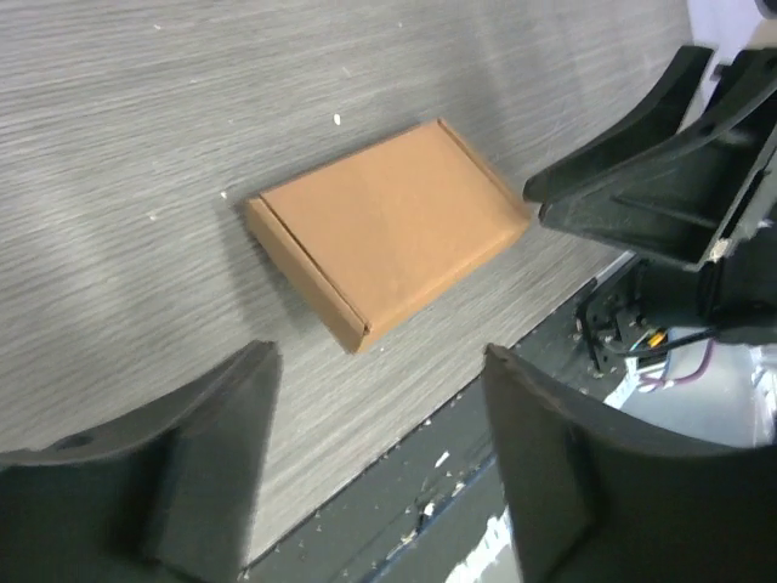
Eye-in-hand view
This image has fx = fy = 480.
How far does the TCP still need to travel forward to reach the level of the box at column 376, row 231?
approx. 8.9 cm
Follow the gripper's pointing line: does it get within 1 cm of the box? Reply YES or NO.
NO
